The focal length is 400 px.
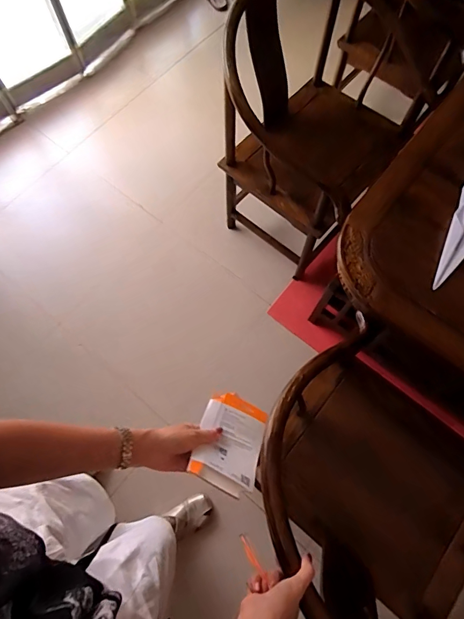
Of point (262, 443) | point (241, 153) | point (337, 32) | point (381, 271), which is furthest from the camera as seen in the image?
point (337, 32)

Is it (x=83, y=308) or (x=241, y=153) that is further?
(x=83, y=308)

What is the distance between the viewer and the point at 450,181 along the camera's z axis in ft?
3.045

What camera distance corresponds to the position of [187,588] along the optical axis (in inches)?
50.87

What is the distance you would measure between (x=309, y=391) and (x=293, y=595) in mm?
571

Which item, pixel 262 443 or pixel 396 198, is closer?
pixel 262 443

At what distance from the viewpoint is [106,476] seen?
138.2 centimetres

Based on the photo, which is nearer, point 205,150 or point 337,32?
point 337,32

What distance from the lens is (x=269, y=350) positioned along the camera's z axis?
161.5cm

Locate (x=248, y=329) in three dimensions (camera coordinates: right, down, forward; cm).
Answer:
(6.8, 7.8, 164.2)

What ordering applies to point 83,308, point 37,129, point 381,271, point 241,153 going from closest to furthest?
point 381,271 < point 241,153 < point 83,308 < point 37,129

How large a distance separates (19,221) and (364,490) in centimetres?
179.6

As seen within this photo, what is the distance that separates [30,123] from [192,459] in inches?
81.96

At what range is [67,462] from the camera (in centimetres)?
50.4

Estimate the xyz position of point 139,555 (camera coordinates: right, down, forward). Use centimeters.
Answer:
(-17.2, 45.6, 75.9)

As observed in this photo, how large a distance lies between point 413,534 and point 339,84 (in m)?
1.673

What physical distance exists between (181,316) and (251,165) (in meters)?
0.741

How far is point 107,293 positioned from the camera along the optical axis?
184.3 centimetres

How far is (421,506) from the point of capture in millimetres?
1040

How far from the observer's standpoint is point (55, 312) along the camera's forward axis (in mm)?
1831

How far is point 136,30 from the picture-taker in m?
2.105

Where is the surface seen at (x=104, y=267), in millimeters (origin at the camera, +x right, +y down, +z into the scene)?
(-593, -197, 1850)

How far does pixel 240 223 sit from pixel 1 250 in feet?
3.664
